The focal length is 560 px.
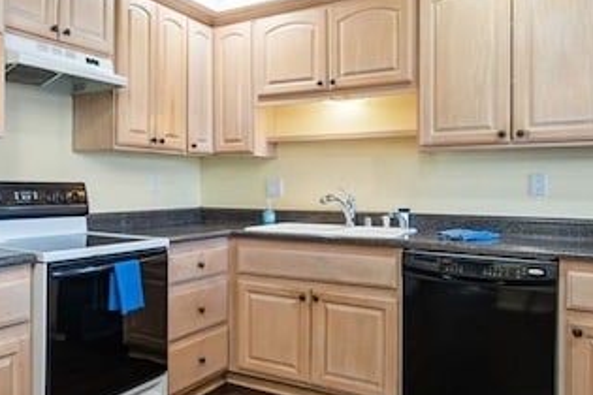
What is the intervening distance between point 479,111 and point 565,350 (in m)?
1.16

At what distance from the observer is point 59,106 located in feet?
9.15

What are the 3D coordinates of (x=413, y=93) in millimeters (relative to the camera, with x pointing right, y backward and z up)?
(600, -3226, 570)

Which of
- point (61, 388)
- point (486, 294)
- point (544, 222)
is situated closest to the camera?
point (61, 388)

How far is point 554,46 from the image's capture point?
291cm

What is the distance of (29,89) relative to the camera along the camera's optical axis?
2598mm

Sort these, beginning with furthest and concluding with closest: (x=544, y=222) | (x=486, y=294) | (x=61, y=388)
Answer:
1. (x=544, y=222)
2. (x=486, y=294)
3. (x=61, y=388)

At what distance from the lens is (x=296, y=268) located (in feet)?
10.0

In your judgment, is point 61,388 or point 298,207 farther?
point 298,207

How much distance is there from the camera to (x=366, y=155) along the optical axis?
3.60 metres

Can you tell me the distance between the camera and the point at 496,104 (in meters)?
3.01

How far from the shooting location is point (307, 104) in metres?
3.69

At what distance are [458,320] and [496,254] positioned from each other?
0.34 meters

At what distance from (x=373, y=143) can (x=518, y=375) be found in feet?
4.93

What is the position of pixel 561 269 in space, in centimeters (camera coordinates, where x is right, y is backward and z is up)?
(104, -258, -29)

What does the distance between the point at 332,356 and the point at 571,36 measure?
1.88m

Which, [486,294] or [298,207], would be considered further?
[298,207]

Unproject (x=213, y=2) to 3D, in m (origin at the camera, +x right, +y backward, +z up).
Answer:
(-0.59, -3.88, 1.38)

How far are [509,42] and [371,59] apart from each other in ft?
2.15

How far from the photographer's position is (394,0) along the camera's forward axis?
10.5ft

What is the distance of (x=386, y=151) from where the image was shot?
3545 millimetres

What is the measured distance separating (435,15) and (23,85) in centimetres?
215

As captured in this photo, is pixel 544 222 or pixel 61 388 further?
pixel 544 222
